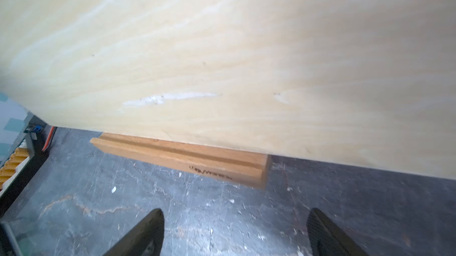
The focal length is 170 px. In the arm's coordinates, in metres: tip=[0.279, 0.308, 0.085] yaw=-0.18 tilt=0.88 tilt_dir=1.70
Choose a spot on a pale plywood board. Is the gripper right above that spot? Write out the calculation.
Pale plywood board: pixel (333, 71)
Spot straight below the gripper: (267, 211)
Gap right in the image ≈ 0.053 m
Gap up in the image ≈ 0.057 m
Image right, in the arm's axes = (cos(yaw), sin(yaw)) = (cos(-0.18), sin(-0.18)) = (0.984, -0.179)
Image up, in the arm's axes = (-sin(yaw), cos(yaw)) = (0.179, 0.984)
Move = gap right × image right + gap up × image up = 0.053 × (0.984, -0.179) + 0.057 × (0.179, 0.984) = (0.062, 0.047) m
Goal = tip + move = (0.279, 0.308) + (0.062, 0.047) = (0.341, 0.355) m
Length of the move = √(0.062² + 0.047²) = 0.078 m
Lined up (within 0.02 m)? 0.078 ≥ 0.02, so no
